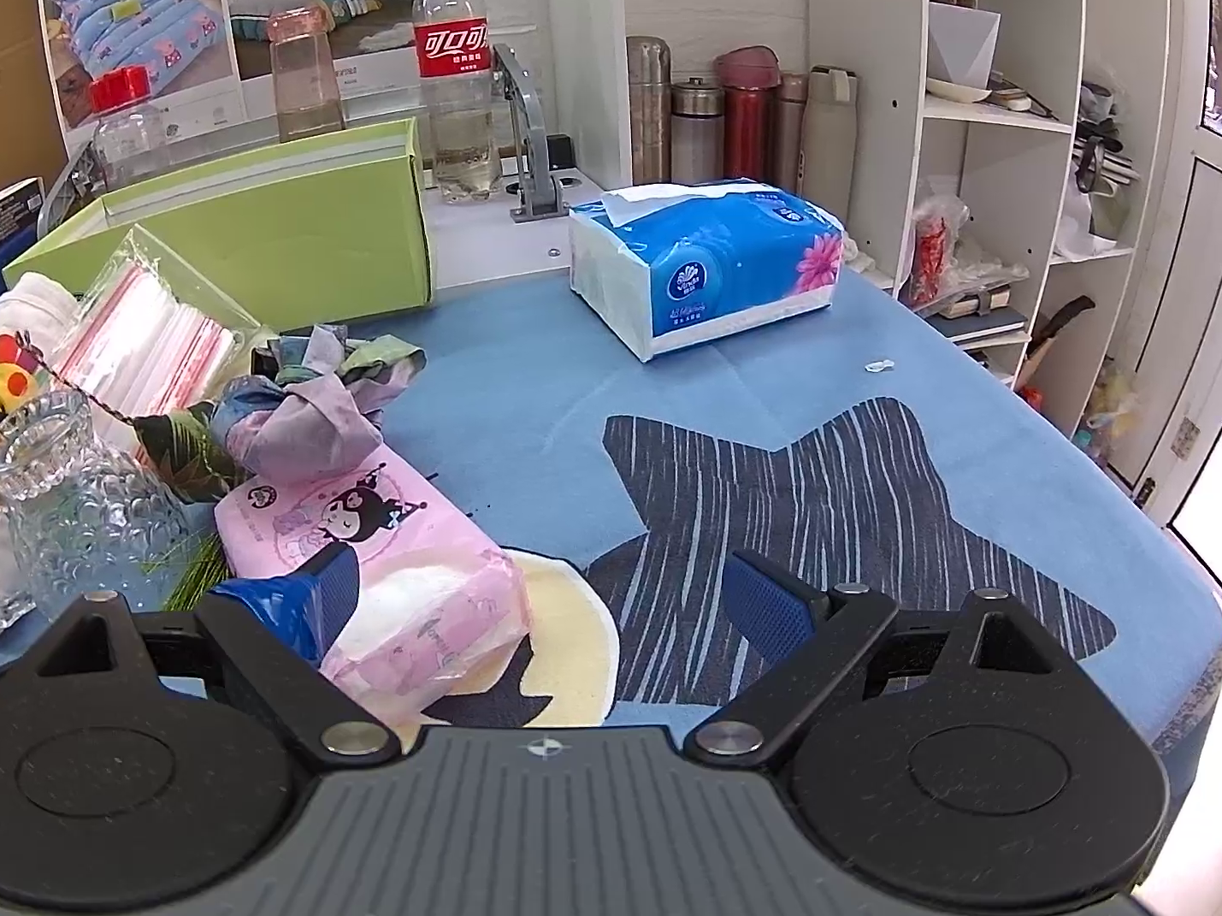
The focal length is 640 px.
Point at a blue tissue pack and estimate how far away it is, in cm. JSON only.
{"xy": [706, 262], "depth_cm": 29.9}
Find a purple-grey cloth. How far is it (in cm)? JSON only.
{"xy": [313, 420], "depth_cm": 19.4}
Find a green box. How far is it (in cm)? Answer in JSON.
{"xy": [270, 240], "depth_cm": 32.4}
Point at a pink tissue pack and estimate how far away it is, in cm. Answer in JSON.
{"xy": [381, 565], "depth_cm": 18.4}
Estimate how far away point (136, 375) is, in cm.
25.3
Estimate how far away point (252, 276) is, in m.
0.33
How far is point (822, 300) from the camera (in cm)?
34.6
